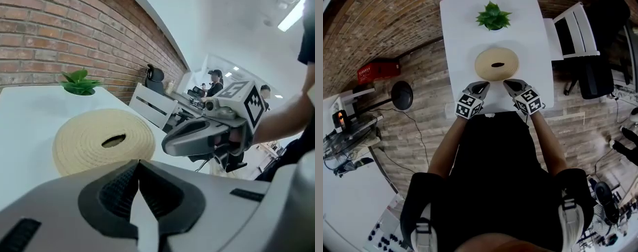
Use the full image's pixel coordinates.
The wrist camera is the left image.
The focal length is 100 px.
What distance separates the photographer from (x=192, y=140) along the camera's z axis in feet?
0.51

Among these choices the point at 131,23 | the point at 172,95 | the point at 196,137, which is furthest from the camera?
the point at 172,95

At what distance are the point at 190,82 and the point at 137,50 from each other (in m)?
2.37

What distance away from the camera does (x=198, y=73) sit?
2988mm

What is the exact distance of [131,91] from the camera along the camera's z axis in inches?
42.46

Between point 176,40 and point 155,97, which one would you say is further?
point 176,40

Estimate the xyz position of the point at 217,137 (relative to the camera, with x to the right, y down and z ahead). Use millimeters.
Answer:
(92, 19, 157)

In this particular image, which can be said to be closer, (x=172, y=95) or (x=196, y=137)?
(x=196, y=137)

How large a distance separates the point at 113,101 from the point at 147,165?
0.53 meters

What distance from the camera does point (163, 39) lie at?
98.6cm

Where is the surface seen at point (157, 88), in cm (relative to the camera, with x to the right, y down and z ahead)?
(0.8, -40.7, 110.2)

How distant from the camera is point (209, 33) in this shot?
204.3 centimetres

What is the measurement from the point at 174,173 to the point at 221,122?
0.13 m

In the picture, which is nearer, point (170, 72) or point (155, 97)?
point (155, 97)

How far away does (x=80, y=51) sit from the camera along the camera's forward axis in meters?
0.39

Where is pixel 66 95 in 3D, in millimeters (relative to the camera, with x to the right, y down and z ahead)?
(-269, -85, 227)

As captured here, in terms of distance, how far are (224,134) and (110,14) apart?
2.698 feet

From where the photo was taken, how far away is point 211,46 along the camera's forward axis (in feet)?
7.12

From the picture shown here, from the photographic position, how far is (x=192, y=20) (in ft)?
3.31

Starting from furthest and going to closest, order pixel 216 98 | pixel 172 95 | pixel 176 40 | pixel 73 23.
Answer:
1. pixel 172 95
2. pixel 176 40
3. pixel 73 23
4. pixel 216 98

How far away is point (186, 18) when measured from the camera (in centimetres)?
87.2

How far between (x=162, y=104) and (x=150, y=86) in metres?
0.26

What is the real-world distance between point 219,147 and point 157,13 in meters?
0.95
